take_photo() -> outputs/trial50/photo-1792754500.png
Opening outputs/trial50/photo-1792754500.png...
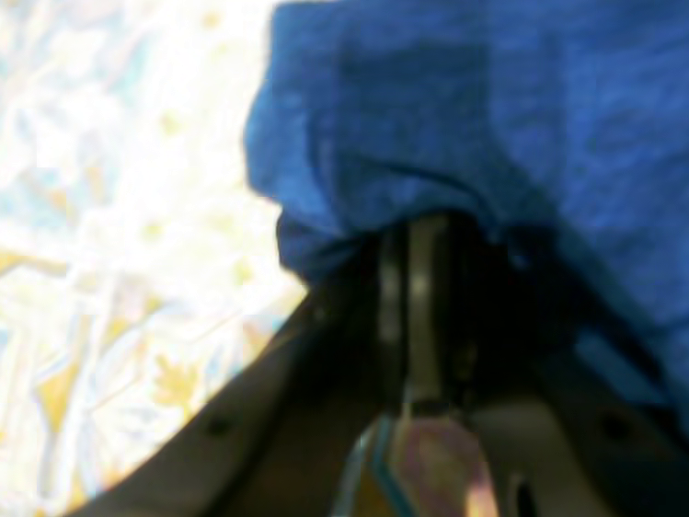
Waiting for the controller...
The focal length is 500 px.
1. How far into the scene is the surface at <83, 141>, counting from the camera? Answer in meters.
Depth: 0.180 m.
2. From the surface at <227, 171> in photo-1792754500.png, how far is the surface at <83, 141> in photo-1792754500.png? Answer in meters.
Roughly 0.052 m in a straight line.
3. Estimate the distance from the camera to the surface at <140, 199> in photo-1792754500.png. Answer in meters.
0.172 m.
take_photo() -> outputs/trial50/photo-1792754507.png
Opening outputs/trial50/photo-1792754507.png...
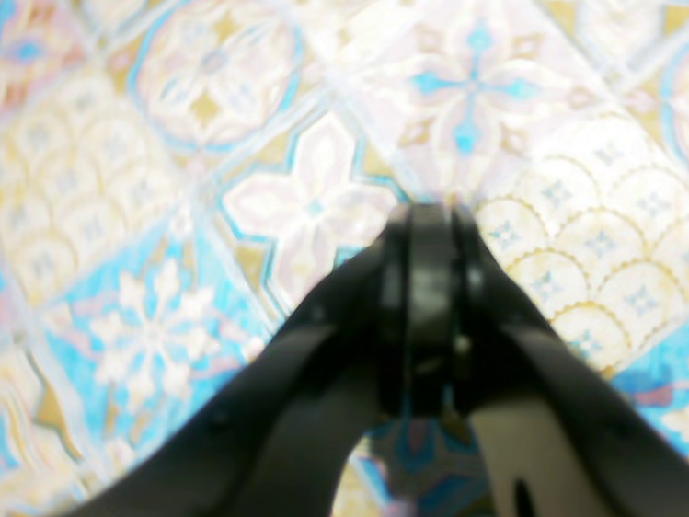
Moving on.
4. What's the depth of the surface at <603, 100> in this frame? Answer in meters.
The depth is 0.201 m.
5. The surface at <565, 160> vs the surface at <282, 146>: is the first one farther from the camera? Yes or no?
No
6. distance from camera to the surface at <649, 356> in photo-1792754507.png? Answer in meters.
Roughly 0.177 m from the viewpoint.
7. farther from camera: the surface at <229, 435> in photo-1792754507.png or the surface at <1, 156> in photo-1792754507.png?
I'd go with the surface at <1, 156> in photo-1792754507.png.
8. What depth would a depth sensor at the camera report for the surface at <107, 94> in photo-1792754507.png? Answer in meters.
It's 0.268 m away.
